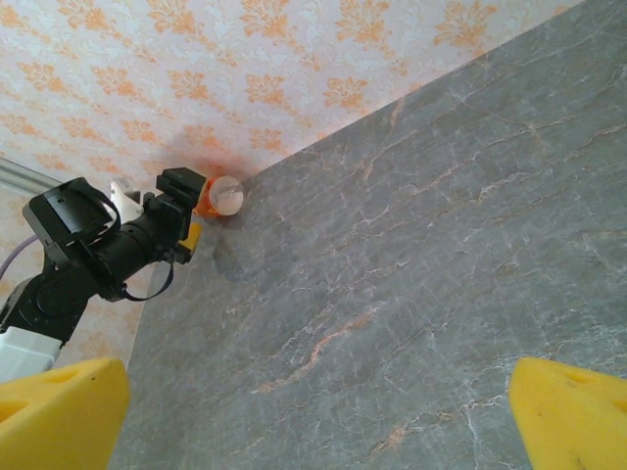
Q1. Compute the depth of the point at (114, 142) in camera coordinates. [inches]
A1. Depth: 22.9 inches.

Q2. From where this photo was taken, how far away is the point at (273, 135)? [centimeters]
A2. Approximately 52.6 centimeters.

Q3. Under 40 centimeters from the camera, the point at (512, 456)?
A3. Yes

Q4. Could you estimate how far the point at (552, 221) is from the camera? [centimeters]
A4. Around 27.2 centimeters.

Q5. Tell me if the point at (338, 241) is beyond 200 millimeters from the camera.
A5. Yes

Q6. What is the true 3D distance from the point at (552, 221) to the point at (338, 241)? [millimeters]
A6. Around 205 millimeters, point to point.

